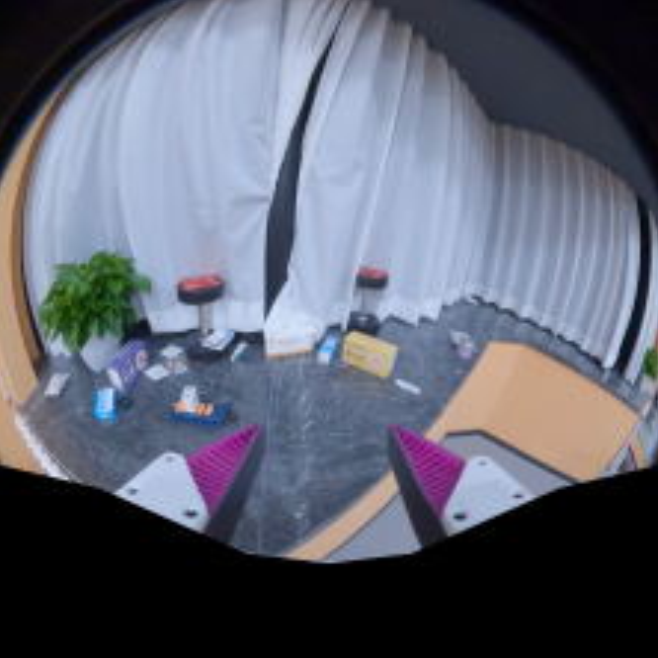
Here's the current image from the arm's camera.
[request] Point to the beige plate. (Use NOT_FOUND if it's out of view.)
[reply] NOT_FOUND
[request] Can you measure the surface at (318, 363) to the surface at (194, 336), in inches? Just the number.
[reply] 18.4
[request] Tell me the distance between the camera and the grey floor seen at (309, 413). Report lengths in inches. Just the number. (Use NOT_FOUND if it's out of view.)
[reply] 26.8
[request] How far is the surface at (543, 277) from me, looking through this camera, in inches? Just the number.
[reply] 54.7
